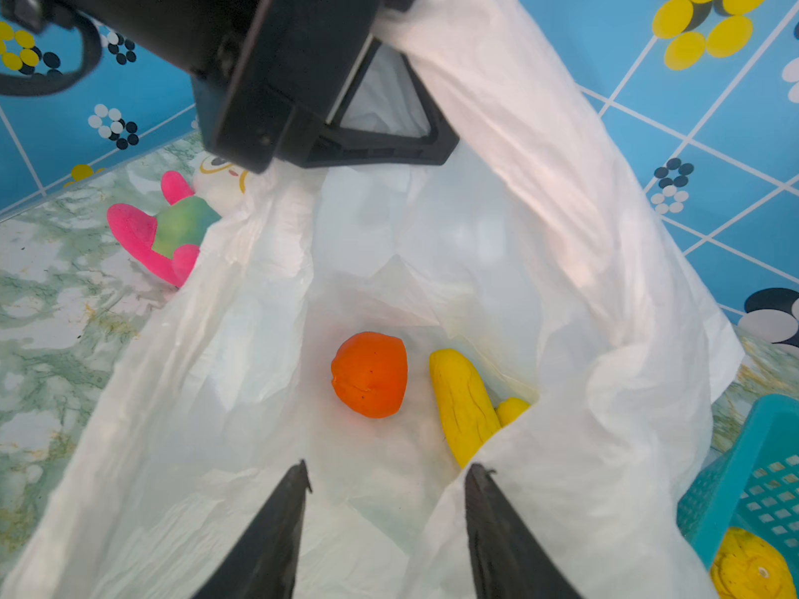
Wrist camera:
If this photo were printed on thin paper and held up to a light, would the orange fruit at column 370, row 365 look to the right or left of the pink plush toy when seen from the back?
Left.

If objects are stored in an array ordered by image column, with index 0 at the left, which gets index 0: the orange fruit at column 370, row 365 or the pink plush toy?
The pink plush toy.

